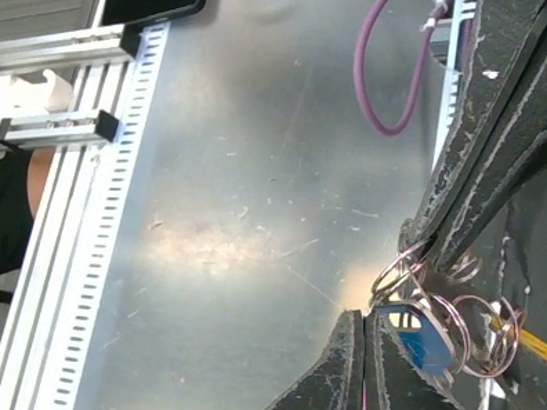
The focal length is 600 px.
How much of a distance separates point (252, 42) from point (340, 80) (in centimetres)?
12.6

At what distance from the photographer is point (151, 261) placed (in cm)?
63.0

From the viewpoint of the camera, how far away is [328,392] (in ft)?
0.298

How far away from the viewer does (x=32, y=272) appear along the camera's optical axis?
0.710m

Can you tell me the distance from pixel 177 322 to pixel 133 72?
0.313 metres

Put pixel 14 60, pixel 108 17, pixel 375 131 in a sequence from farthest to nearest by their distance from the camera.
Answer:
pixel 14 60 → pixel 108 17 → pixel 375 131

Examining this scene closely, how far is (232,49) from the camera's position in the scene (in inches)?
26.58

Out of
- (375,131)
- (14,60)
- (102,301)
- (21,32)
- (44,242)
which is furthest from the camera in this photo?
(21,32)

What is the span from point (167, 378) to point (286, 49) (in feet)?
1.152

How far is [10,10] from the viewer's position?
8.196ft

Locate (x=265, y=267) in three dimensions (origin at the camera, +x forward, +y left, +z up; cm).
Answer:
(55.9, 0.5, -5.8)

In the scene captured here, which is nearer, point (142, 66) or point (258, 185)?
point (258, 185)

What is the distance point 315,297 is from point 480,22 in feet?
1.387

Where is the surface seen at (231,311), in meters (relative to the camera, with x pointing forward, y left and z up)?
(0.561, 0.037, -0.099)

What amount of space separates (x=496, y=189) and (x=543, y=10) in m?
0.038

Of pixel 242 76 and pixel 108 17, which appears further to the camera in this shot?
pixel 108 17

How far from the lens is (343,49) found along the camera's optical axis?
60.2cm

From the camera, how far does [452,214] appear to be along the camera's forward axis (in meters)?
0.137

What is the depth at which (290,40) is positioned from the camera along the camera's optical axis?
0.639 m

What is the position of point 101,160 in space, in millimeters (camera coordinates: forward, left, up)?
(716, 188, 48)

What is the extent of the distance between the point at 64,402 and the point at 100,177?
0.245 meters

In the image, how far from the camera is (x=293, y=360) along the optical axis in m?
0.513

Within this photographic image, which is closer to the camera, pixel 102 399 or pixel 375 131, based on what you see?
pixel 375 131
